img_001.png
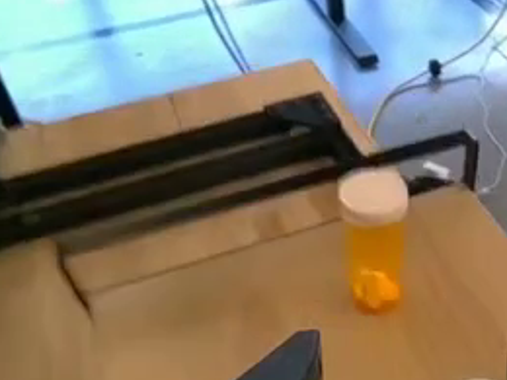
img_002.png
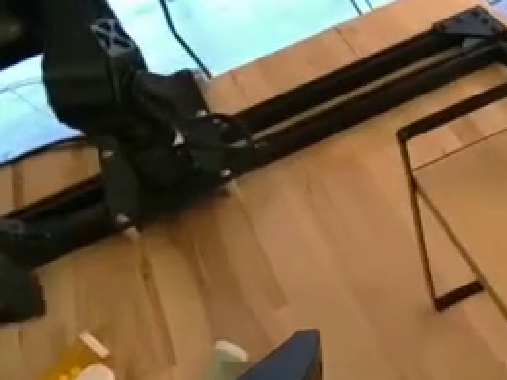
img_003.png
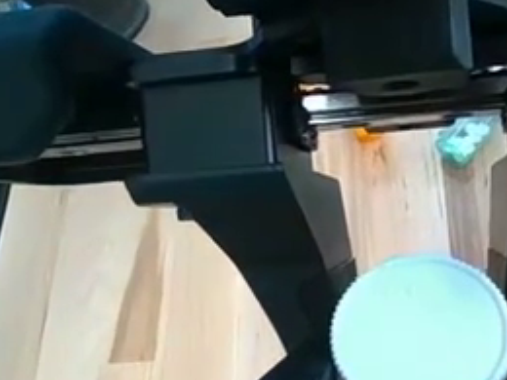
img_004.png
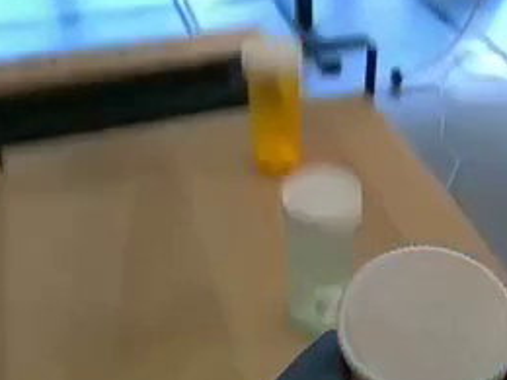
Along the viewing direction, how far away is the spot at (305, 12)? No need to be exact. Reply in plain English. The spot at (305, 12) is at a depth of 9 feet.
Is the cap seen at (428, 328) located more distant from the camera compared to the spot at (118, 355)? no
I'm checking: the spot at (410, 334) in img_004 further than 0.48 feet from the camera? no
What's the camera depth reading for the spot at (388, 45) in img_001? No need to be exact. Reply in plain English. In camera coordinates, the spot at (388, 45) in img_001 has a depth of 8 feet.
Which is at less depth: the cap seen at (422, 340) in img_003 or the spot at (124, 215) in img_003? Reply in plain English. Between the cap seen at (422, 340) in img_003 and the spot at (124, 215) in img_003, the lens is nearest to the cap seen at (422, 340) in img_003.
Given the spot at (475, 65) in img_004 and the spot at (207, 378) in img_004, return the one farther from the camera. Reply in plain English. When the spot at (475, 65) in img_004 and the spot at (207, 378) in img_004 are compared by camera distance, the farther is the spot at (475, 65) in img_004.
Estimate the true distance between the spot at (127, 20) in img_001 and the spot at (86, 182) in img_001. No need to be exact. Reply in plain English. The vector from the spot at (127, 20) in img_001 to the spot at (86, 182) in img_001 has a length of 8 feet.
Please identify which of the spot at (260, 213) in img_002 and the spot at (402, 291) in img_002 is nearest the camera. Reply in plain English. In the comparison between the spot at (260, 213) in img_002 and the spot at (402, 291) in img_002, the closer to the camera is the spot at (402, 291) in img_002.
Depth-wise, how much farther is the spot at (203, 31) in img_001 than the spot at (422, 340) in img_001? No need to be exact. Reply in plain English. From the camera, the spot at (203, 31) in img_001 is more distant than the spot at (422, 340) in img_001 by 8 feet.
